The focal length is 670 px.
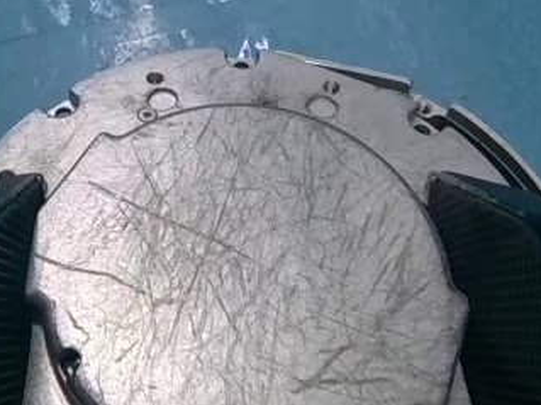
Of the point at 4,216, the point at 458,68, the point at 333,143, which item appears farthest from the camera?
the point at 458,68

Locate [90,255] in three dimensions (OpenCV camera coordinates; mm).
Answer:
(-24, 7, 89)

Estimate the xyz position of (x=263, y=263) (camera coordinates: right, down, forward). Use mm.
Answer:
(-1, 8, 90)

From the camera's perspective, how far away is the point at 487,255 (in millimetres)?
89

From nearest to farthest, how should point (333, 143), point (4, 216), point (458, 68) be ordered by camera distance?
1. point (4, 216)
2. point (333, 143)
3. point (458, 68)

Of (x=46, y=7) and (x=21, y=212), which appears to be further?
(x=46, y=7)

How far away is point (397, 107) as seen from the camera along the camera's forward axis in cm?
11.3

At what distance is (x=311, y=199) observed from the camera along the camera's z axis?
9.6cm

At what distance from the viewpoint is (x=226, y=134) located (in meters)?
0.100

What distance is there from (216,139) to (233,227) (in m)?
0.015

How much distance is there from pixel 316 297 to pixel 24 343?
3.8 centimetres

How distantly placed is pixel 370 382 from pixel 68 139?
56 mm

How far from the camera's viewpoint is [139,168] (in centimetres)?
9.7

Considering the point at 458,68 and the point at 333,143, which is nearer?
the point at 333,143

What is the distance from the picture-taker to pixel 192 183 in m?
0.095

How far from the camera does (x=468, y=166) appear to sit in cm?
10.9

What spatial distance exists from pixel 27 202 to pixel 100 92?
0.027 metres

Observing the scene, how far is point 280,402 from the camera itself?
81mm

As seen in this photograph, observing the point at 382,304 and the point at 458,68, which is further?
the point at 458,68

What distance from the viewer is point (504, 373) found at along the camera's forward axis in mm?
86

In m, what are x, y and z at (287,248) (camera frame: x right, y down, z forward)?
(0.002, 0.006, 0.091)
